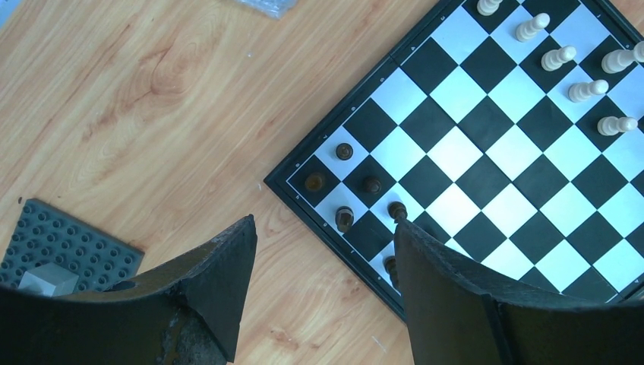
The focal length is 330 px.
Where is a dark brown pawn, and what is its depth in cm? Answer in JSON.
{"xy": [342, 213], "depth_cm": 29.3}
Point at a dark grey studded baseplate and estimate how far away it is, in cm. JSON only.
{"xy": [52, 239], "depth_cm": 33.0}
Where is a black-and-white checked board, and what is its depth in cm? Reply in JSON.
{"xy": [462, 125], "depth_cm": 28.8}
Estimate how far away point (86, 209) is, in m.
0.34
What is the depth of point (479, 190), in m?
0.29
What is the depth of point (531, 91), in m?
0.28
